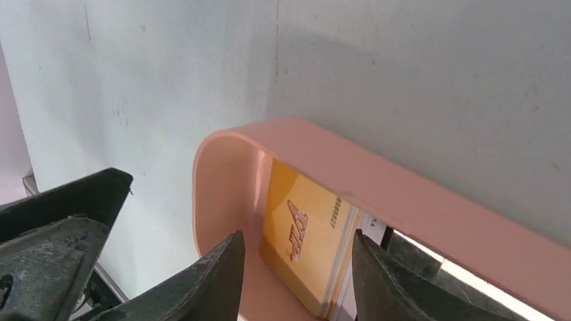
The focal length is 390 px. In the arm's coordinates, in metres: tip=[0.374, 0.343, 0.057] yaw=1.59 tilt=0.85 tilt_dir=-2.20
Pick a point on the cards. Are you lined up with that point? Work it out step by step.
Cards: at (308, 242)
Spot straight below the gripper: (336, 218)
Error right in the image ~ -0.017 m
Error up in the image ~ -0.020 m
Image right, in the arm's axes = (cos(yaw), sin(yaw)) = (cos(1.59), sin(1.59)) = (-0.019, 1.000)
Image up, in the arm's axes = (-sin(yaw), cos(yaw)) = (-1.000, -0.019)
Move = error right * image right + error up * image up = -0.017 * (-0.019, 1.000) + (-0.020) * (-1.000, -0.019) = (0.020, -0.017) m
New position = tip + move = (0.374, 0.343) + (0.020, -0.017) = (0.394, 0.326) m
Length of the move = sqrt(0.020**2 + (-0.017)**2) = 0.026 m
Lined up (within 0.02 m)? 0.026 >= 0.02, so no
